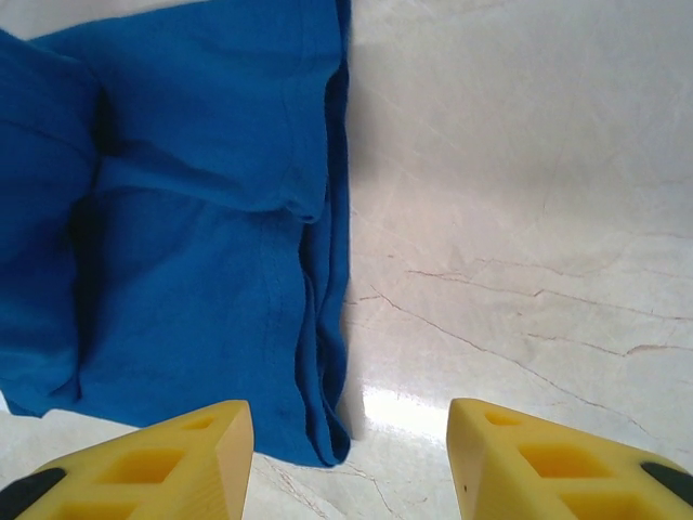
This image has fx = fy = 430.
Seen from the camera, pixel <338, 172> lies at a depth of 17.4 centimeters.
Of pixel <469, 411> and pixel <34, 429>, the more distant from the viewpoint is pixel <34, 429>.
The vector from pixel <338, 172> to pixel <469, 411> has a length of 11.6 centimeters.
